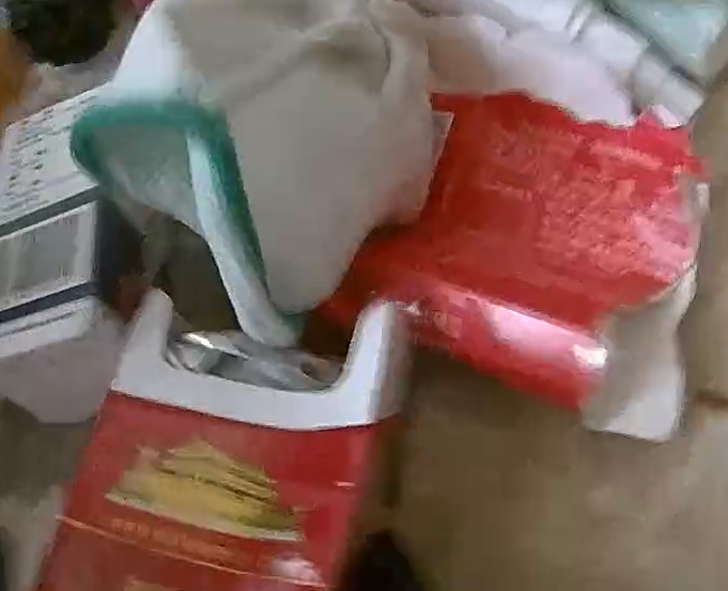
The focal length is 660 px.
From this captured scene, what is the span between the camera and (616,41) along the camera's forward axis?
0.163 metres

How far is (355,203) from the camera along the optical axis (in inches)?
4.62

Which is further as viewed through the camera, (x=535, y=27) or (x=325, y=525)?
(x=535, y=27)

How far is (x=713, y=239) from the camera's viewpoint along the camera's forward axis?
144mm

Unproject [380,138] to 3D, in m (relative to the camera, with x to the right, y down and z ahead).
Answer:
(0.004, -0.029, 0.120)

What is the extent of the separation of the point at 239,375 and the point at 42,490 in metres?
0.059

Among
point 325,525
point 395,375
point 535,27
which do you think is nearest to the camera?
point 325,525

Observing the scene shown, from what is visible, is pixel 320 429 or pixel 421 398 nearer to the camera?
pixel 320 429

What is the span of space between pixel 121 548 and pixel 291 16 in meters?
0.098

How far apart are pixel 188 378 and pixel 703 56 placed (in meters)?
0.166

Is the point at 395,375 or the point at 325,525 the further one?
the point at 395,375

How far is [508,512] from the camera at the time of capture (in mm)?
116

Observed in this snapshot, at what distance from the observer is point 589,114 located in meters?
0.134

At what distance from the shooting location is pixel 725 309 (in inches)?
5.25

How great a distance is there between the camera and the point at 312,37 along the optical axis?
0.112 meters

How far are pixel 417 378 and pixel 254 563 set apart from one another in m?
0.056

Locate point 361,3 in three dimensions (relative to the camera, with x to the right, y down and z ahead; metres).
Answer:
(0.003, -0.059, 0.124)

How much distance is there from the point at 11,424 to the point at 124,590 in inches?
2.79

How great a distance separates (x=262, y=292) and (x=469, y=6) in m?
0.116

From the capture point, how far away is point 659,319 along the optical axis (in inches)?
5.11

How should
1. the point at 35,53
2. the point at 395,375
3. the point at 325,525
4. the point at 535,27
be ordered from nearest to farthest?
the point at 325,525 < the point at 395,375 < the point at 535,27 < the point at 35,53

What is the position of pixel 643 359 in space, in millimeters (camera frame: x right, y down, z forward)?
(59, 11, 128)

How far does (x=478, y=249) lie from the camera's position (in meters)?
0.127
